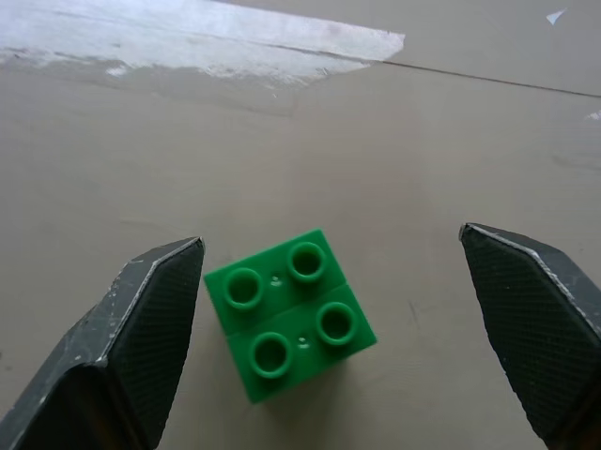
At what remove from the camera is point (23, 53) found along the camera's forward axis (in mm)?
142

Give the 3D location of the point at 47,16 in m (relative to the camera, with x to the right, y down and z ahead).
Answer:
(-0.104, -0.086, 0.150)

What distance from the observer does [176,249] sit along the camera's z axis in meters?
0.082

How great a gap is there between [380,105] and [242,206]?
67 millimetres

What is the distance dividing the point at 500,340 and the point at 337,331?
1.44 inches

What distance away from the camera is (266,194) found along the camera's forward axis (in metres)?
0.127

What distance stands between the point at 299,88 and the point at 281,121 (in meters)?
0.017

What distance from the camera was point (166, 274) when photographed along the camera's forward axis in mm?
74

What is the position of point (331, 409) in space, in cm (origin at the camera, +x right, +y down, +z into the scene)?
(0.8, 5.0, 10.1)

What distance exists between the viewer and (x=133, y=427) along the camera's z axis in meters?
0.063

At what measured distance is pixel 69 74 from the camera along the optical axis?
13.9 cm

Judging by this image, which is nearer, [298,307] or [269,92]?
[298,307]

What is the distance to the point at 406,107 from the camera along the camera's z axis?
0.144 m

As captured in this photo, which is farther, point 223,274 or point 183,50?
point 183,50

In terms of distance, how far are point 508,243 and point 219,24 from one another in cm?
14.1

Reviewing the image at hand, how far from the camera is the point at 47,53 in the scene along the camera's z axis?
0.467ft

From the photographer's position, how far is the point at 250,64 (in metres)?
0.147

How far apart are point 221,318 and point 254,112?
8.0 cm

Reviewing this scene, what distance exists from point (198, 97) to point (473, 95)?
109mm

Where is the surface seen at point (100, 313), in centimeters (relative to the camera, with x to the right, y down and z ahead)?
(-3.4, 1.5, 6.3)
